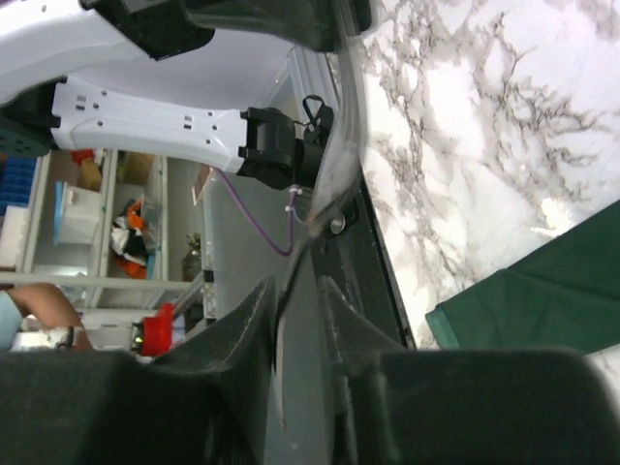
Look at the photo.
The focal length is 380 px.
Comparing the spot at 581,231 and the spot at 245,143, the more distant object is the spot at 245,143.
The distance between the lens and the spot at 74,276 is 1875 millimeters.
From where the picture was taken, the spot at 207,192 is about 999 millimeters away.
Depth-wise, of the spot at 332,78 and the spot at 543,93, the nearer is the spot at 543,93.
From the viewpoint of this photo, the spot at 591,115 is 283 millimeters away.
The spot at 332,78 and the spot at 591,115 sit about 377 millimeters from each other.
